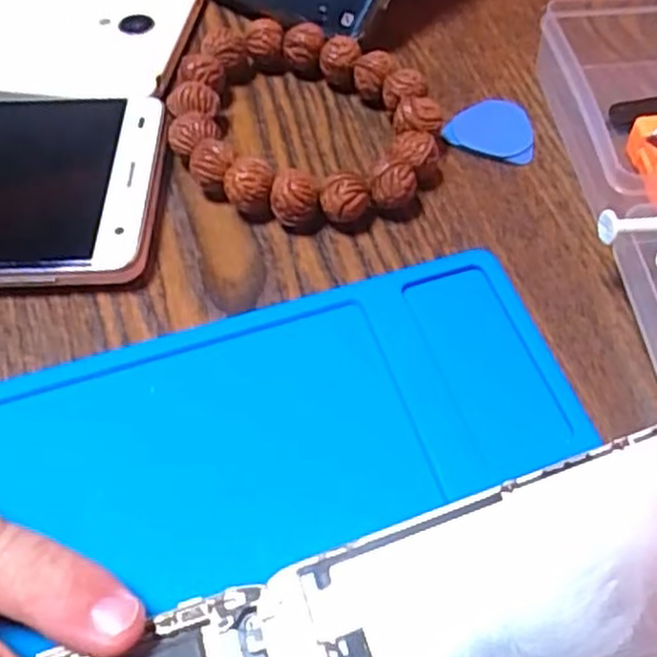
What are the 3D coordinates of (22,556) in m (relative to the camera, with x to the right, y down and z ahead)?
(-0.060, 0.045, 0.158)

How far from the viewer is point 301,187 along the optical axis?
0.222 meters

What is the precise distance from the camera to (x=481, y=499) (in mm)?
165

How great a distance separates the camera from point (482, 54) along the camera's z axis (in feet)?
0.908

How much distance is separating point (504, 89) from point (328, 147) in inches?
2.71

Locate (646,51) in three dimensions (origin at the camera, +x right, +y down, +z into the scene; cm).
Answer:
(11.8, -10.3, 27.4)

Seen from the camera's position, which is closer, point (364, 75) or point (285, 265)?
point (285, 265)

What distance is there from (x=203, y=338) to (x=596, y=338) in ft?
0.350

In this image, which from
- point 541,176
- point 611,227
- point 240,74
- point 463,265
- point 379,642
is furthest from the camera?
point 240,74

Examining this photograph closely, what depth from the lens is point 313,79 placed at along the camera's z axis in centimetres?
27.2

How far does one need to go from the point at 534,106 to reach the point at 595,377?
109mm

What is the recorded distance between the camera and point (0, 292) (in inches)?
8.70

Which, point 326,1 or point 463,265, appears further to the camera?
point 326,1

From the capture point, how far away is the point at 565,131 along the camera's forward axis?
25.4cm

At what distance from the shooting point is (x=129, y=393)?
20.5 cm

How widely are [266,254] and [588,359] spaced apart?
96 mm

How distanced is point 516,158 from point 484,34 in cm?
6.8

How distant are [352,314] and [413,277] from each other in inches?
0.82

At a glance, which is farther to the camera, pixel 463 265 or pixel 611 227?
pixel 463 265

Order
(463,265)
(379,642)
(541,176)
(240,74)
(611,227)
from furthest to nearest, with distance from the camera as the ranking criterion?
(240,74)
(541,176)
(463,265)
(611,227)
(379,642)

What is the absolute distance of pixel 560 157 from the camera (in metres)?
0.245

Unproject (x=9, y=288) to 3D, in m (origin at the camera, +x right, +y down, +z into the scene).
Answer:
(-0.087, -0.011, 0.221)

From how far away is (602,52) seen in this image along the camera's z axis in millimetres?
274
